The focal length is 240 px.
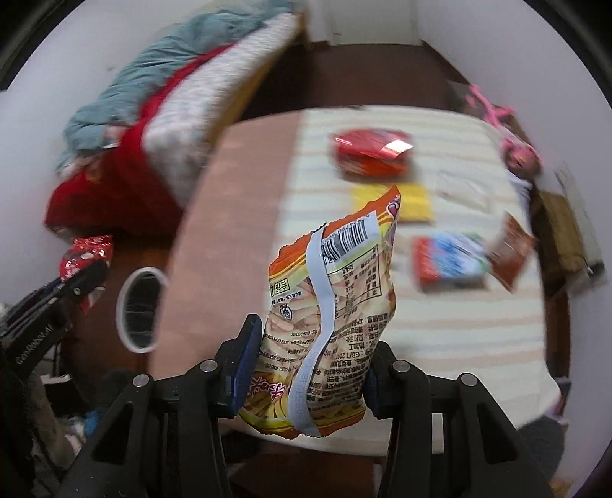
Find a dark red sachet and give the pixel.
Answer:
[511, 251]

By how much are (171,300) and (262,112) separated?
4.247 feet

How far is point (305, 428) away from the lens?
75mm

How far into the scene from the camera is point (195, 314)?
313 mm

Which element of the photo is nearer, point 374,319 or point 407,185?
point 374,319

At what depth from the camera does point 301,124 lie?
1.370 feet

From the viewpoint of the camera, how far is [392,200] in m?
0.092

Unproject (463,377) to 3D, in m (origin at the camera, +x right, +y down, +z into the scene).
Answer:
(0.057, 0.041, 0.062)

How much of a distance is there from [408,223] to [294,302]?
254 millimetres

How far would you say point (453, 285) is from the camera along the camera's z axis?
0.251 meters

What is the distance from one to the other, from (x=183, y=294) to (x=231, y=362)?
30.1cm

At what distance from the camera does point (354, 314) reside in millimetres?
82

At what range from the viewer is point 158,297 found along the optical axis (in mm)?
702

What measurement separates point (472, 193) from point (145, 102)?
117.7cm

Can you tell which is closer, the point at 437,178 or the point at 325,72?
the point at 437,178

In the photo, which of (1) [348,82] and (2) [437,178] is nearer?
(2) [437,178]

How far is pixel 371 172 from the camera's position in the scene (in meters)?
0.306

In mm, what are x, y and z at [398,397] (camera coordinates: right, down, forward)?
(31, 45, 63)

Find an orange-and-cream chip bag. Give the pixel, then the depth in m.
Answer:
(337, 299), 0.087 m
